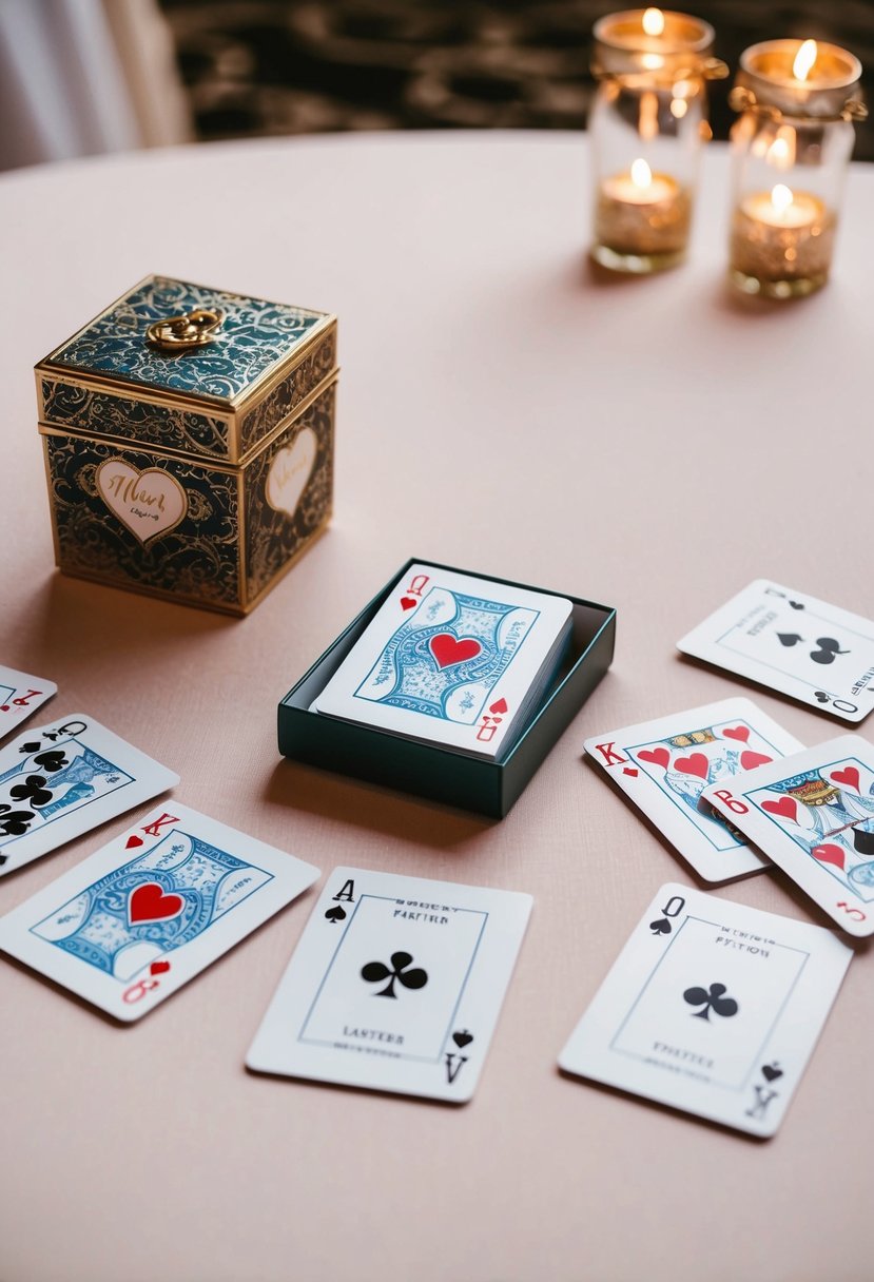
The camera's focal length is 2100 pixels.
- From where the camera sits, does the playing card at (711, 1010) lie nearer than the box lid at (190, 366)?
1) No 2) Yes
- 2
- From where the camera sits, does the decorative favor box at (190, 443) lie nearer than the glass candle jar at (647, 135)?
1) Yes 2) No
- 1
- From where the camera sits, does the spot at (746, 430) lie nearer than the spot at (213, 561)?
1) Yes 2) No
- 2
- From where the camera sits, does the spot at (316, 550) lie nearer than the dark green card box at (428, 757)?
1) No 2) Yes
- 1
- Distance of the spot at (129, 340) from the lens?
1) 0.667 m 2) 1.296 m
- 1
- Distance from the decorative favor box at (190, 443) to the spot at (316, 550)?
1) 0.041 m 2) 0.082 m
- 2
